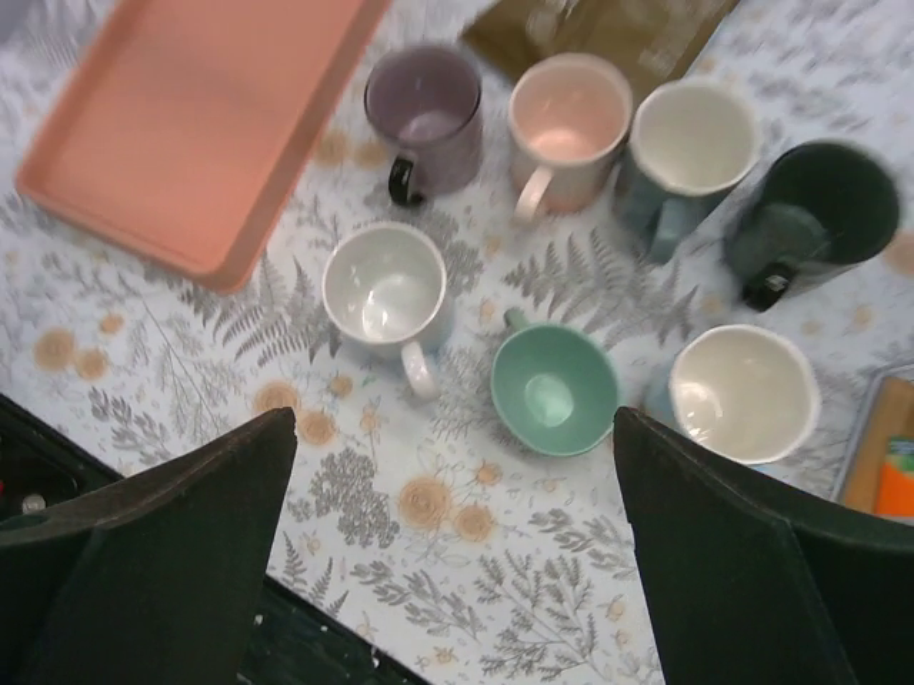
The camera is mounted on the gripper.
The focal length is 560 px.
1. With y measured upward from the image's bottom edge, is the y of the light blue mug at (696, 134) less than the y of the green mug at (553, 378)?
no
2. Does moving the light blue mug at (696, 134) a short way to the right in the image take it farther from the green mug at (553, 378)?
yes
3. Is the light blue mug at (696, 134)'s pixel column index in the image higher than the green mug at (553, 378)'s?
yes
